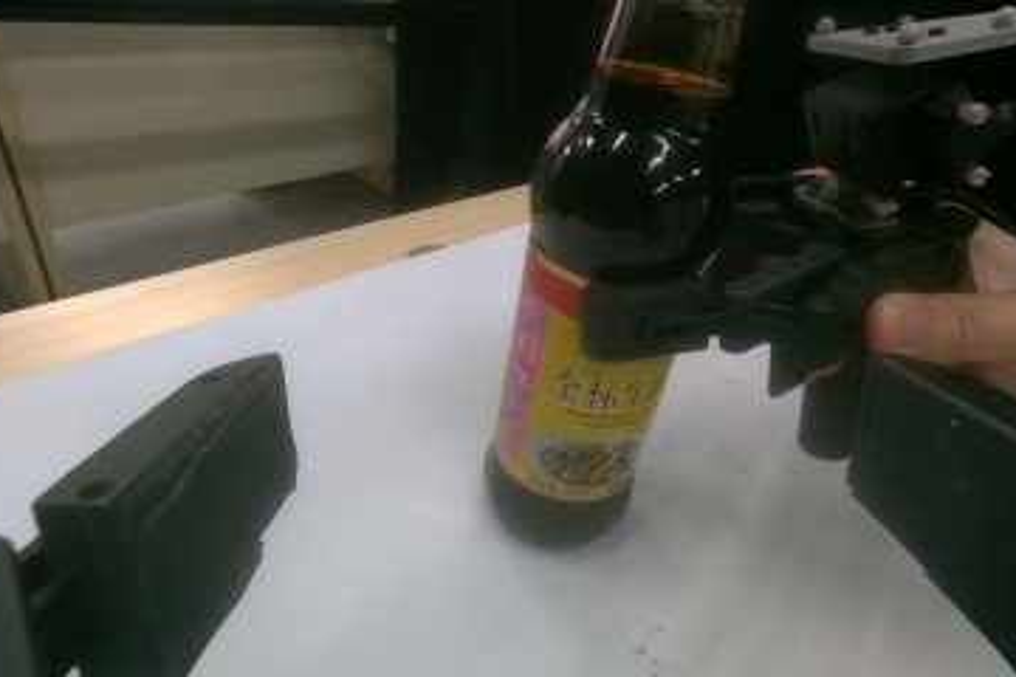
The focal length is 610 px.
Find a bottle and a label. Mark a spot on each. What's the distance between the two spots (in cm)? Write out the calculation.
Bottle: at (627, 184), depth ≈ 17.4 cm
Label: at (579, 401), depth ≈ 21.0 cm
Offset across the image ≈ 6.6 cm
Depth offset = 21.0 - 17.4 = 3.6 cm
Straight-line distance = √(offset across the image² + depth offset²) = √(6.6² + 3.6²) = 7.5 cm
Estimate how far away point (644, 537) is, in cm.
27.4
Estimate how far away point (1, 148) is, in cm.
111.0
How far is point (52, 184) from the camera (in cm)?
120.2
